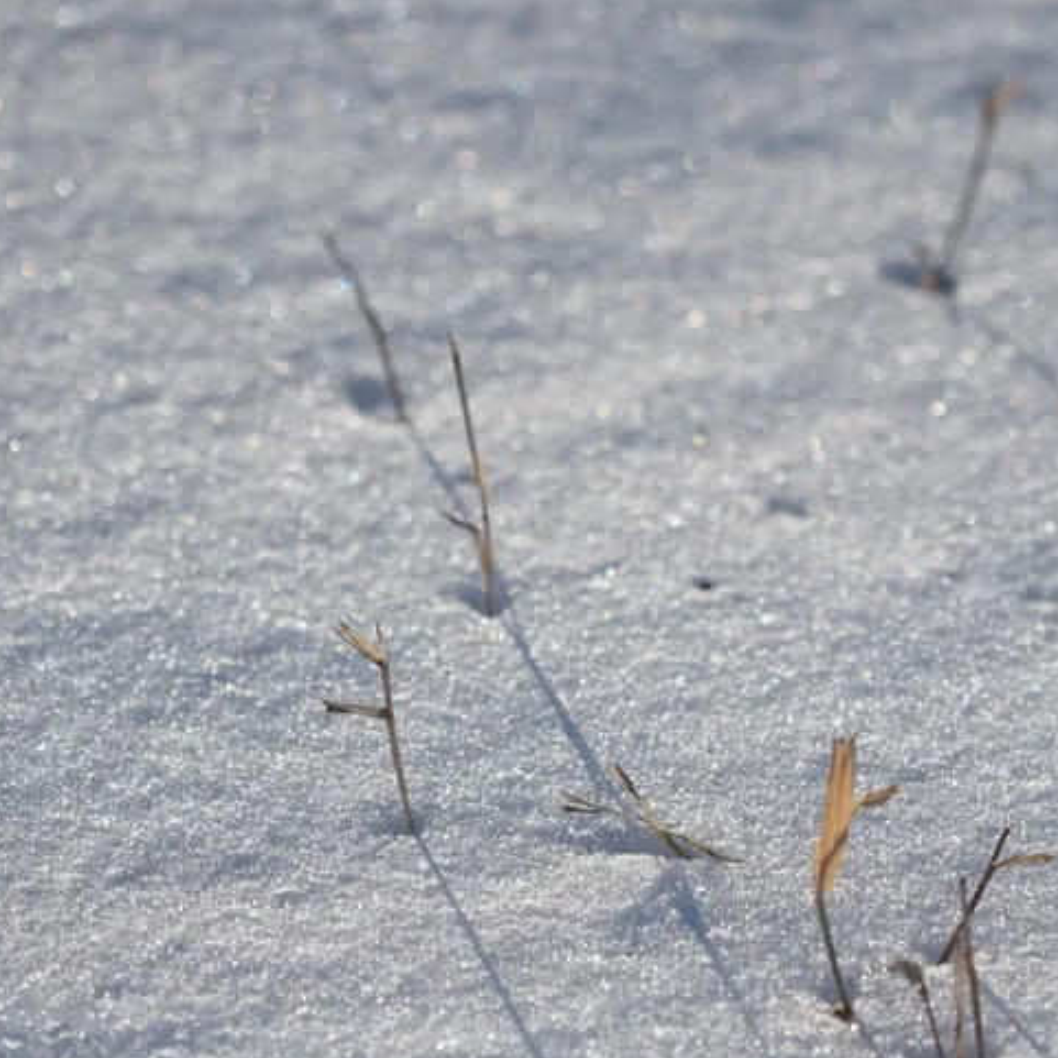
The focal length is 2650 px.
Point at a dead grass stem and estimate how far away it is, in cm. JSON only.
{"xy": [834, 850], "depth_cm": 56.3}
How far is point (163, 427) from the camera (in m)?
0.726
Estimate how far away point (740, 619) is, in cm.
67.7
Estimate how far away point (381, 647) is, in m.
0.649
